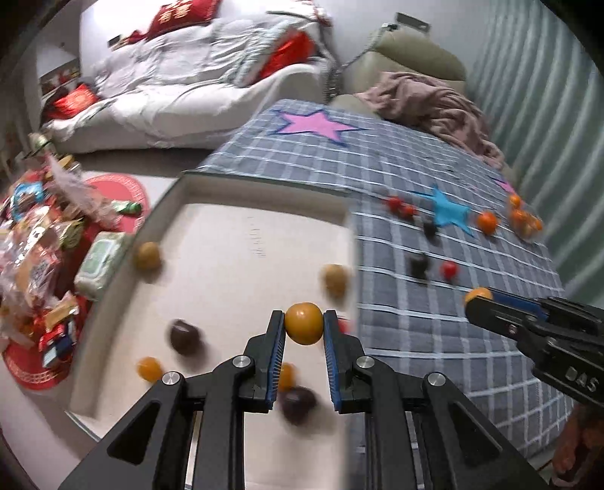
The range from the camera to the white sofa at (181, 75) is 111.1 centimetres.
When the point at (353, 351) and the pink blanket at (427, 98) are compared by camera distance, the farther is the pink blanket at (427, 98).
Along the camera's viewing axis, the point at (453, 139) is 74.2 centimetres out.
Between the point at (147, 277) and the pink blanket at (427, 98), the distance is 110.7 centimetres.
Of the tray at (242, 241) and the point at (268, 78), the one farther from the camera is the point at (268, 78).
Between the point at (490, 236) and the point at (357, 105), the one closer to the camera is the point at (490, 236).
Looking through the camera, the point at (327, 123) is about 47.2 centimetres away.
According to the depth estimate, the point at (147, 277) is 18.8 centimetres from the camera.
